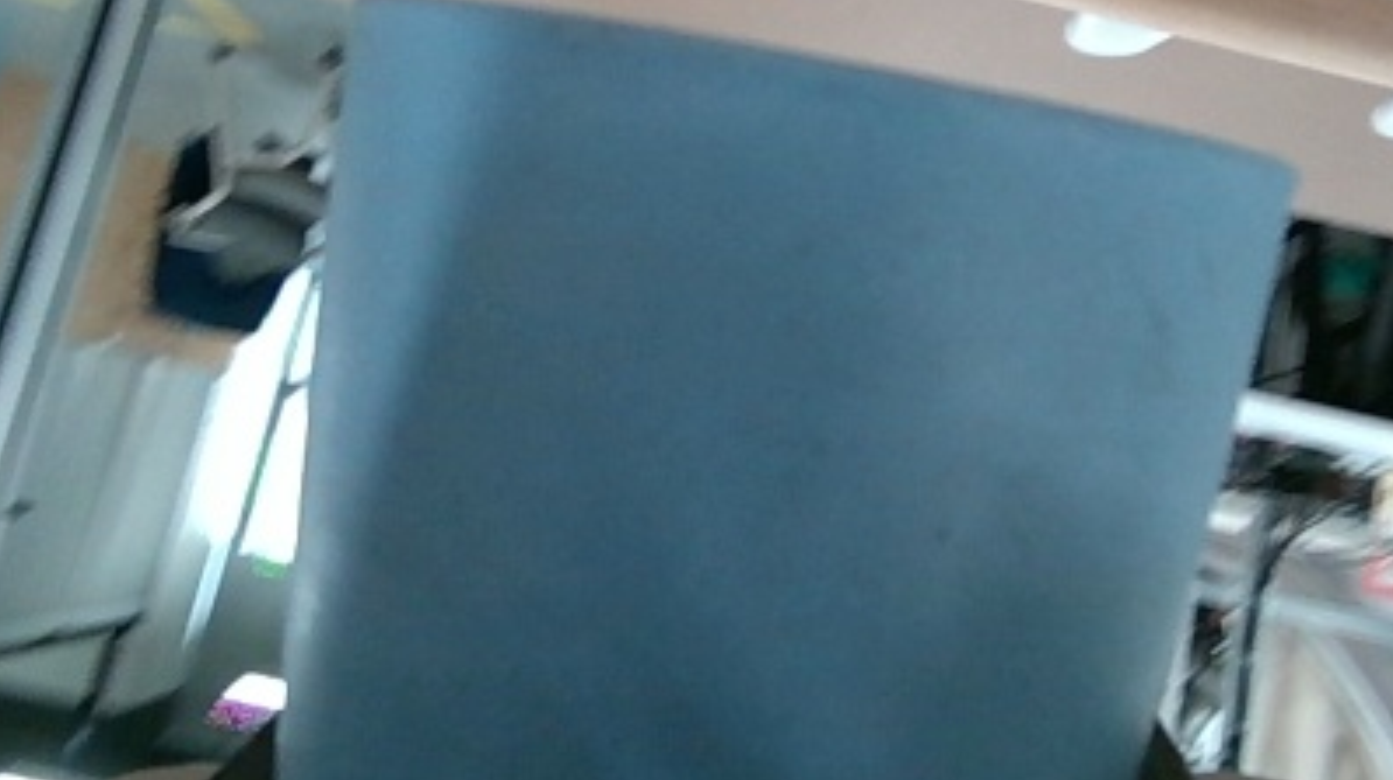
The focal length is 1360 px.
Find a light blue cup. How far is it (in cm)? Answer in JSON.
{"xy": [775, 403], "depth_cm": 8.8}
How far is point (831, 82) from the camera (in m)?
0.085
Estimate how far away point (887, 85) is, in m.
0.085
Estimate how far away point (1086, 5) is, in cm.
21.3
